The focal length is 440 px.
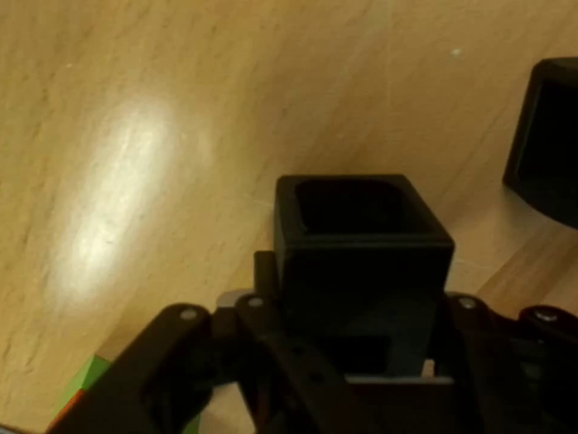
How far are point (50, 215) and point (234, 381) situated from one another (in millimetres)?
104

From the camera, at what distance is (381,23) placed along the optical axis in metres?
0.141

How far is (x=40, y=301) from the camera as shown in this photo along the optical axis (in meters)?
0.190

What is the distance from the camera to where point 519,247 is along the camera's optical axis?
189 millimetres

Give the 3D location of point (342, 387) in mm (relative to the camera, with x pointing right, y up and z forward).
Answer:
(10, -33, 86)

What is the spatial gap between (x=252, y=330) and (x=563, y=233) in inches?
5.60

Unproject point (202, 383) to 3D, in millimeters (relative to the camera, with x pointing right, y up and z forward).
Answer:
(-23, -44, 115)

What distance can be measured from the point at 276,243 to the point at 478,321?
0.203 feet

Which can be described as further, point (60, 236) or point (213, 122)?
point (60, 236)

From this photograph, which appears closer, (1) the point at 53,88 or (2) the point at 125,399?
(2) the point at 125,399

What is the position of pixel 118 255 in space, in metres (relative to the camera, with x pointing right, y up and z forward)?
(-0.072, -0.016, 0.181)

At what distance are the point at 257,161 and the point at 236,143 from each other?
1.1cm

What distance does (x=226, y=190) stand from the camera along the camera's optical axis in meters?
0.168

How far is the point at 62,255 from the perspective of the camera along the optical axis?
179 millimetres

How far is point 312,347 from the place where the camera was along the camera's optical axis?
0.324ft

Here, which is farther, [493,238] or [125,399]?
[493,238]

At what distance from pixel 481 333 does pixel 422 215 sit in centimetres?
3.8

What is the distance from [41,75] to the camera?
0.141 meters

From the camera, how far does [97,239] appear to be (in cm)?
17.6

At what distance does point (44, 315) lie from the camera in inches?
7.66

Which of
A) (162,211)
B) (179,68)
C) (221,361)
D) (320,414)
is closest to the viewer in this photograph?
(320,414)

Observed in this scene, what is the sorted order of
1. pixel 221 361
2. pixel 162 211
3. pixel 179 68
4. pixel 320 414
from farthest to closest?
pixel 162 211
pixel 179 68
pixel 221 361
pixel 320 414
